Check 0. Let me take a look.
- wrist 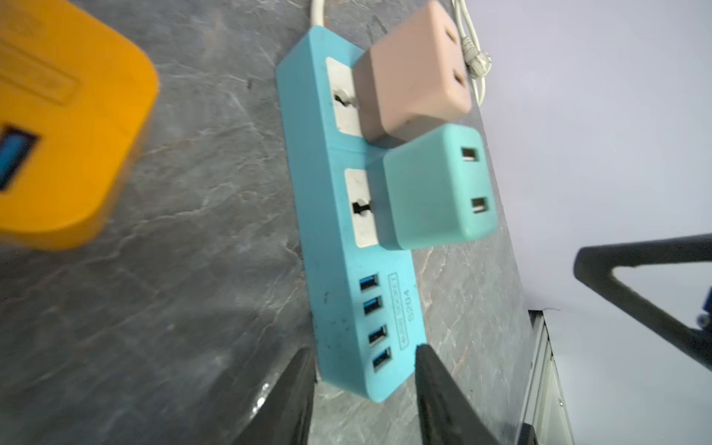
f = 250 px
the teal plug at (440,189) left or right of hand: right
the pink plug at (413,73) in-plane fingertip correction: right 2 centimetres / up 9 centimetres
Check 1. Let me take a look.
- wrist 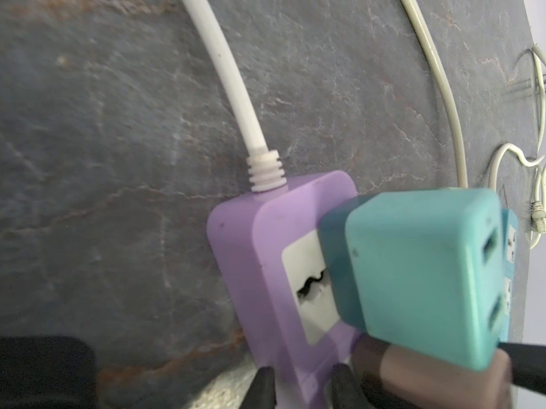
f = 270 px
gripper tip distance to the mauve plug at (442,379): 5 centimetres
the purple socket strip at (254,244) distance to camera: 7 centimetres
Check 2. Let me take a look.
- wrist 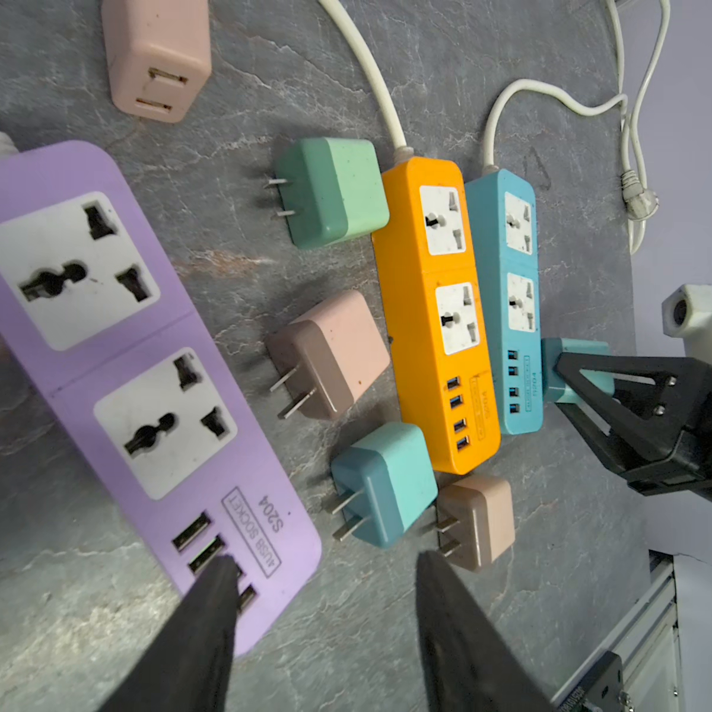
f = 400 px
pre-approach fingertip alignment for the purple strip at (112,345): left 6 centimetres / up 4 centimetres
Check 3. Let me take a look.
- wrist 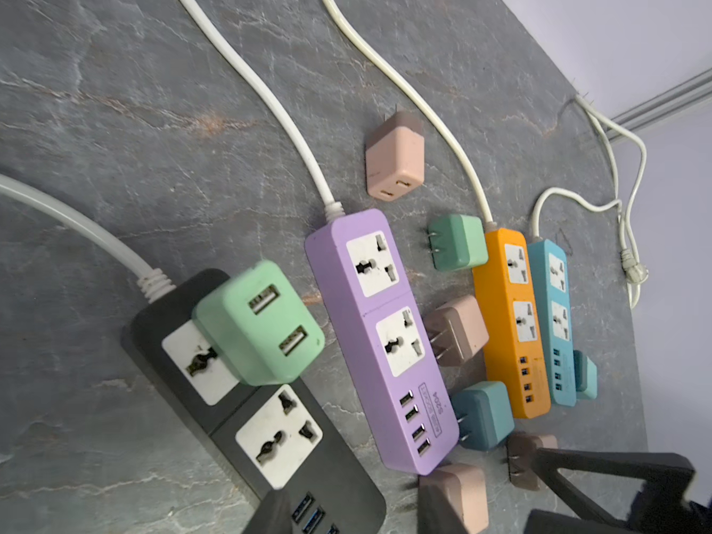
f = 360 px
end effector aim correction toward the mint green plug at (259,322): left 3 centimetres / up 3 centimetres
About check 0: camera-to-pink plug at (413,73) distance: 10 centimetres
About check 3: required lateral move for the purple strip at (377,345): right
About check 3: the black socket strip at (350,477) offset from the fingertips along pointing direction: 7 centimetres
